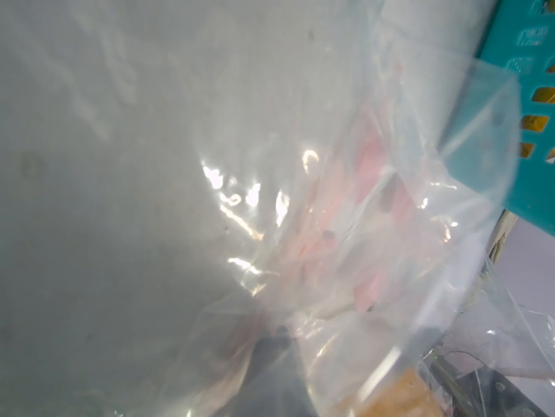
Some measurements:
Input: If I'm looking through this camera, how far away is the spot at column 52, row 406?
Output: 5.3 centimeters
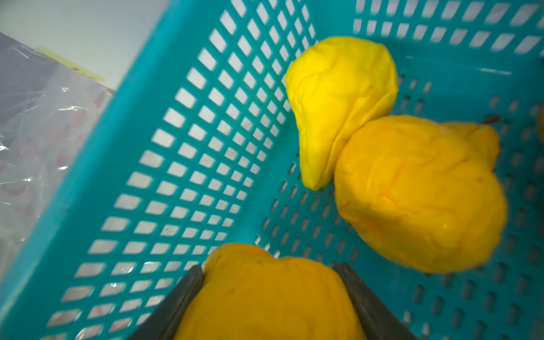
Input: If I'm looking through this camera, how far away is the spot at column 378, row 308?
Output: 6.6 centimeters
